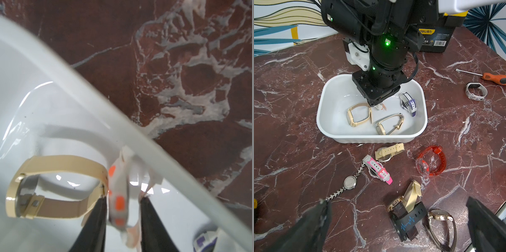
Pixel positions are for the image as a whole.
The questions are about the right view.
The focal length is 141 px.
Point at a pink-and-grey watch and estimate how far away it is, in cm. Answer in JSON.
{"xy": [378, 168], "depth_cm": 29.9}
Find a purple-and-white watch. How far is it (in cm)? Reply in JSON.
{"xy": [407, 103], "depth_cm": 39.5}
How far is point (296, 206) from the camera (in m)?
0.284
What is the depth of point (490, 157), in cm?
37.8
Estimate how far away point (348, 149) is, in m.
0.346
